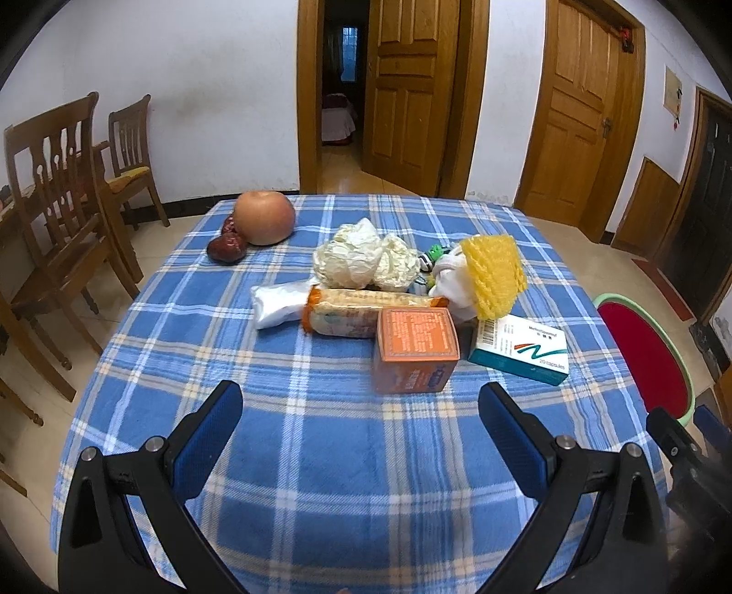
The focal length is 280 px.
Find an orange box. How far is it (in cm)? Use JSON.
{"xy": [415, 349], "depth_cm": 16.6}
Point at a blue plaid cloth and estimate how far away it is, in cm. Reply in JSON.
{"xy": [334, 485], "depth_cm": 14.1}
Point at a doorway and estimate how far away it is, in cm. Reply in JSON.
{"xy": [420, 106], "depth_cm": 149.1}
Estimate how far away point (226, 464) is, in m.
0.143
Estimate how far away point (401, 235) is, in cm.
34.6
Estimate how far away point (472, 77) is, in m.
1.035
